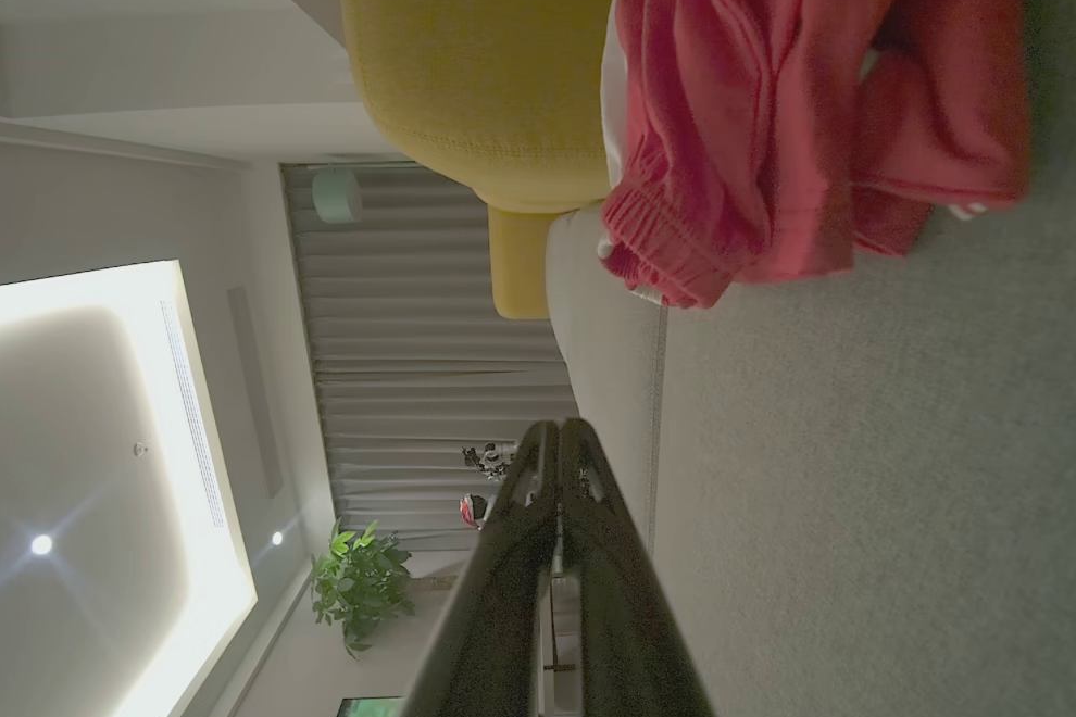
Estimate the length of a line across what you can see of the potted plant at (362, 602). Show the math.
Physical size ≈ 74.2 cm
Endpoints: (357, 535), (367, 649)
Apparent size = √((367 − 357)² + (649 − 535)²) = 114 px
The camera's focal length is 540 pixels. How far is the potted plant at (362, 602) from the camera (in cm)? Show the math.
Depth = focal length × physical size / apparent size = 540 × 74.2 / 114 = 351.5 cm
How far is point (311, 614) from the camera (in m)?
3.75
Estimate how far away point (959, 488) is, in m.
0.14
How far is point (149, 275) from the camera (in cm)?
264.3
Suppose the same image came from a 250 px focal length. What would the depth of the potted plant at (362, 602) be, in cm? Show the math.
Depth = focal length × physical size / apparent size = 250 × 74.2 / 114 = 162.7 cm
